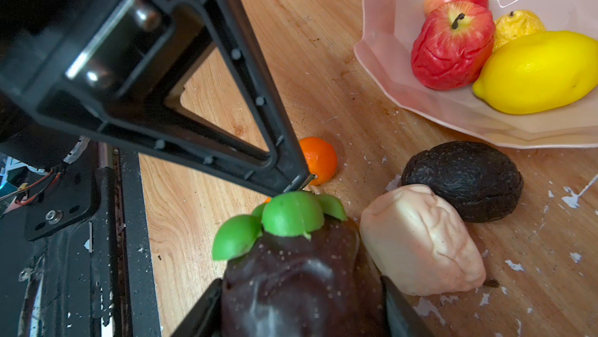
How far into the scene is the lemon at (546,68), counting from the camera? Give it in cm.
20.1 cm
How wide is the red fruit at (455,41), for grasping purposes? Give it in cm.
6.2 cm
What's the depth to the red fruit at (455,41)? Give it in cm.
22.5 cm
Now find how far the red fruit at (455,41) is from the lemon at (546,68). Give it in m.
0.069 m
